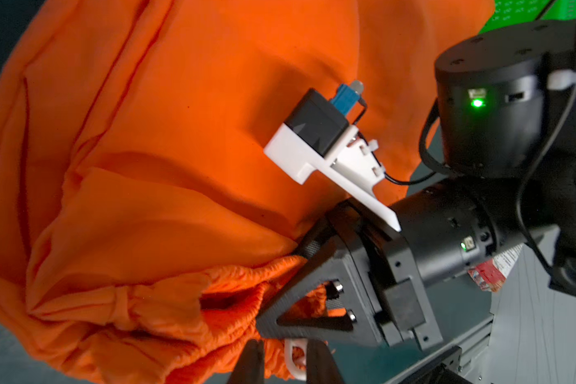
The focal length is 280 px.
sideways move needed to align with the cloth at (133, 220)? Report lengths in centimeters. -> 6.8 cm left.
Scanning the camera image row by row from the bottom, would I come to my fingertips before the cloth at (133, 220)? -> Yes.
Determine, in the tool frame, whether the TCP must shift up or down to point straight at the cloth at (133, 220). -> Up.
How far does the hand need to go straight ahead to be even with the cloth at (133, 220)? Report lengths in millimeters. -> ~43 mm.
